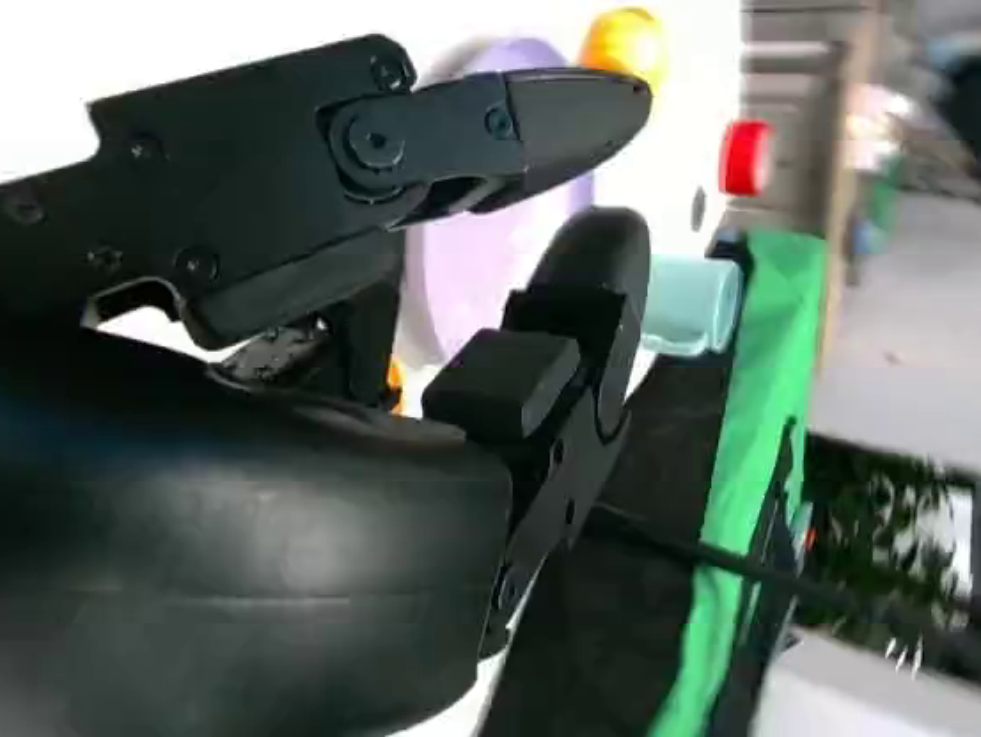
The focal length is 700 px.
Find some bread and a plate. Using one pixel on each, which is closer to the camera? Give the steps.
Bread: at (623, 41), depth: about 45.9 cm
Plate: at (467, 285), depth: about 39.2 cm
Depths: 39.2 < 45.9
Closer to the camera: plate
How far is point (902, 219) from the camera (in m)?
2.809
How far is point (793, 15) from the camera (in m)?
1.721
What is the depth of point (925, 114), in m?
2.335
